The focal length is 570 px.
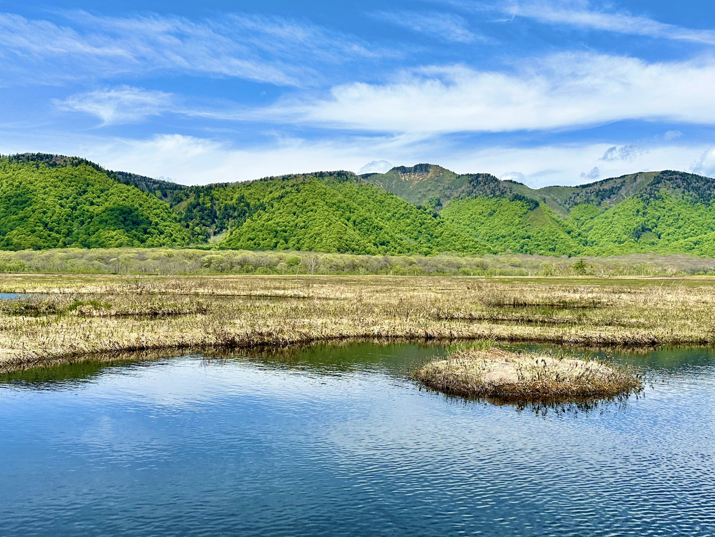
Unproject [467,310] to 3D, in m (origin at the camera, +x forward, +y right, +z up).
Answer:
(62.71, 12.14, -4.64)

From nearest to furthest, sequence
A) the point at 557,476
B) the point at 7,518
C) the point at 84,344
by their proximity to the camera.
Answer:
the point at 7,518
the point at 557,476
the point at 84,344

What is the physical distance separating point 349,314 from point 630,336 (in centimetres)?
2544

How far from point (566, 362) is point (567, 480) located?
1584 cm

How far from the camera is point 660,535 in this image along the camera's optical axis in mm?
15027

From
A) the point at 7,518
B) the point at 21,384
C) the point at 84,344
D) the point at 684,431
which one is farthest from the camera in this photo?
the point at 84,344

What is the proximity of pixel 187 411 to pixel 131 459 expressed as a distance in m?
5.91

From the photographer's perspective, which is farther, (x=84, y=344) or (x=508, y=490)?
(x=84, y=344)

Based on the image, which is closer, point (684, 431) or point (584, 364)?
point (684, 431)

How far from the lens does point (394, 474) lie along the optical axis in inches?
742

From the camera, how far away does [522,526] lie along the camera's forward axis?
15.5m

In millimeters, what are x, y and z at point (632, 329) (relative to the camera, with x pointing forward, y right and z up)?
(50196, 24346, -5395)

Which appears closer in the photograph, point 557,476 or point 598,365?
point 557,476

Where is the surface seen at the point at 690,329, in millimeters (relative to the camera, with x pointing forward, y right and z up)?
(50302, 29646, -5463)

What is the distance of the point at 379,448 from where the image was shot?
838 inches

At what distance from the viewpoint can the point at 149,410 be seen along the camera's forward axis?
1030 inches

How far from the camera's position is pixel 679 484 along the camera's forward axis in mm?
18204

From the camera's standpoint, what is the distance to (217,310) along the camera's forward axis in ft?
196

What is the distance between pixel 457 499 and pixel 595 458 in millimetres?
6396

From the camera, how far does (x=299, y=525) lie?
15473 millimetres

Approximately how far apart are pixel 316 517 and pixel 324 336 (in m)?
30.7

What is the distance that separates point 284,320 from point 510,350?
21070 millimetres

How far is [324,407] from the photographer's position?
2682cm
